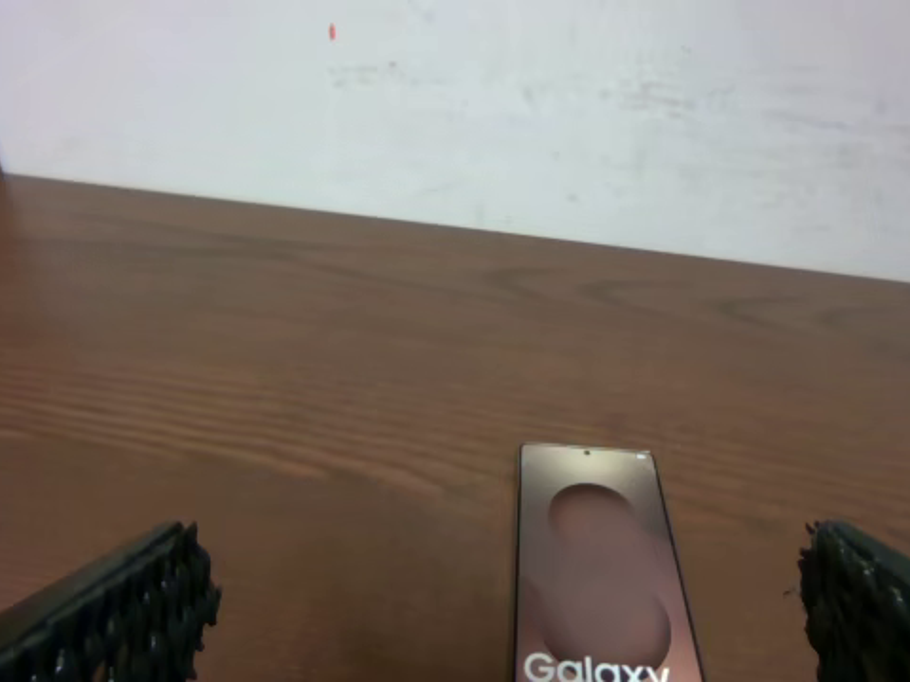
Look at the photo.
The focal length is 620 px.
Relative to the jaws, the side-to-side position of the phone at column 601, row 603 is 43 millimeters right.
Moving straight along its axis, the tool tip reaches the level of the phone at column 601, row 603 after 117 millimeters.
